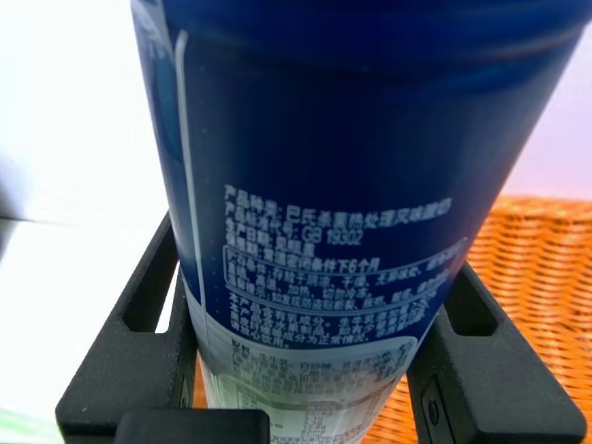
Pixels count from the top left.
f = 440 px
closest between point (585, 223) and the bottle at (331, 193) ... the bottle at (331, 193)
closest between point (89, 29) and point (161, 184) ... point (89, 29)
closest between point (481, 414) and point (51, 53) ... point (481, 414)
closest between point (75, 65) and point (2, 372) ... point (75, 65)
the bottle at (331, 193) distance from point (2, 372) ... 37.4 cm
point (161, 184) to point (89, 29) straight line ... 12.4 cm
